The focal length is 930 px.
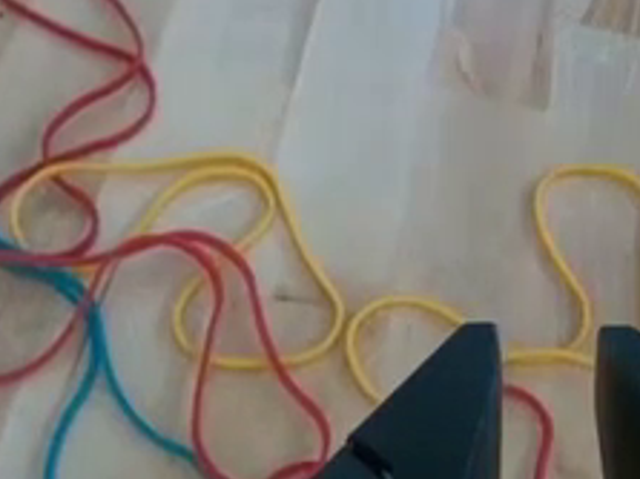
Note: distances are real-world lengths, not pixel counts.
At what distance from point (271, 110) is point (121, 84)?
0.154ft

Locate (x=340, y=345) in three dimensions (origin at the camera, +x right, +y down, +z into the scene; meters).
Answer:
(0.007, 0.029, 0.265)

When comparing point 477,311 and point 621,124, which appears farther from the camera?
point 621,124

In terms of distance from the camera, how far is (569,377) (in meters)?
0.265

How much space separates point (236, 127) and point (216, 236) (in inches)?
1.64

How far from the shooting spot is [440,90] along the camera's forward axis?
320 millimetres

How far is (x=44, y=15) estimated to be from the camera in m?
0.322

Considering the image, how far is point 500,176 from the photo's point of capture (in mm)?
302

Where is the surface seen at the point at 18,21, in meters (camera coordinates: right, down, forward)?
(-0.095, -0.071, 0.319)

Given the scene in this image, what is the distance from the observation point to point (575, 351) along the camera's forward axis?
27.0 centimetres

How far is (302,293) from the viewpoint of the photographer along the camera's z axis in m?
0.273

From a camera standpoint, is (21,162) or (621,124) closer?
(21,162)

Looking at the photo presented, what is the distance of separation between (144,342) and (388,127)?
0.346 feet

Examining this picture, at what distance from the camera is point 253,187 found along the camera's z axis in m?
0.292

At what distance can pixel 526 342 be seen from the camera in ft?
0.885

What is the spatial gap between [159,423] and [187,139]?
0.092m

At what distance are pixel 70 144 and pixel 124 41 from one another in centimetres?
4.5

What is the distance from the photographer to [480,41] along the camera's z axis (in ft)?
1.099

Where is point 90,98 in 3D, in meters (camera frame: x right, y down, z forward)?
(-0.069, -0.044, 0.305)
